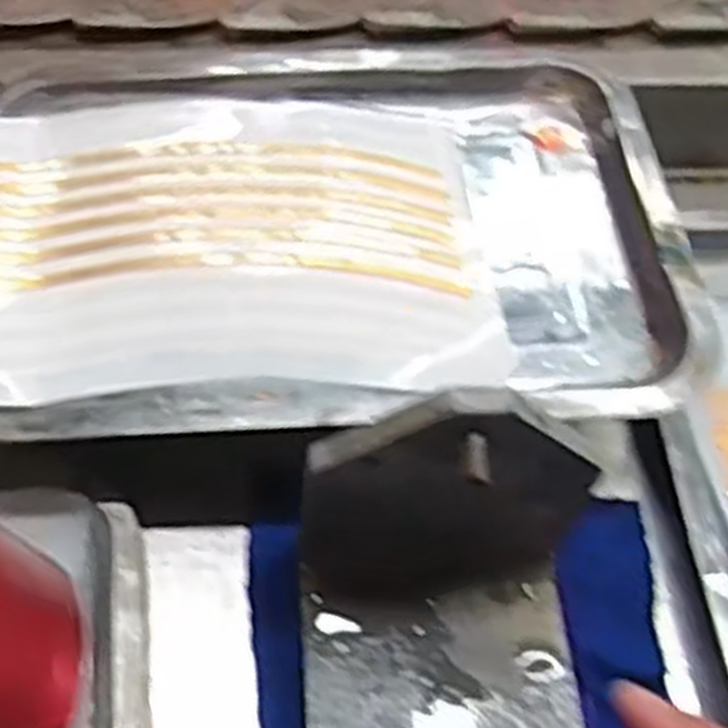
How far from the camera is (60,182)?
17.10 inches

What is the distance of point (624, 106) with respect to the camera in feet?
1.611

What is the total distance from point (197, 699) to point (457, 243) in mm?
218

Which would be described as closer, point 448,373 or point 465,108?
point 448,373

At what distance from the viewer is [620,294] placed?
0.441 metres

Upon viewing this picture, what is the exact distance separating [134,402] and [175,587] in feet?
0.258

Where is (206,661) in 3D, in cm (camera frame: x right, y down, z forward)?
(-6.2, 11.5, 39.8)

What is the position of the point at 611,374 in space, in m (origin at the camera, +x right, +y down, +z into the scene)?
(0.094, 0.004, 0.418)

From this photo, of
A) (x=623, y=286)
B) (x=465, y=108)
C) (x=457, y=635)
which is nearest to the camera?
(x=457, y=635)

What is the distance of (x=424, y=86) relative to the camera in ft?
1.649

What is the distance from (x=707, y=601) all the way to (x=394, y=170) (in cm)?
22.1

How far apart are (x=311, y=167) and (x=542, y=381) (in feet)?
0.473

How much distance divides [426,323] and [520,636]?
12.7 cm

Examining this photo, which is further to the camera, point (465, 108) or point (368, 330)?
point (465, 108)

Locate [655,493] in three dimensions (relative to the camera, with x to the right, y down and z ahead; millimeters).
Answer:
(119, 54, 454)

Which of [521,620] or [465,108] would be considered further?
[465,108]

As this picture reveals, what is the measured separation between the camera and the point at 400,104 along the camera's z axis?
49.5 cm

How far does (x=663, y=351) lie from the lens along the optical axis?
1.385ft

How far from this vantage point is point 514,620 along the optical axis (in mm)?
408

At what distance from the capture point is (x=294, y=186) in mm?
463

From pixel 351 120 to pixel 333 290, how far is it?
3.83 inches

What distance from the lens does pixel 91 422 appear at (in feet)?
1.233

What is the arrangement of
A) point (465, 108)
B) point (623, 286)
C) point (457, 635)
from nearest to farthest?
point (457, 635) < point (623, 286) < point (465, 108)
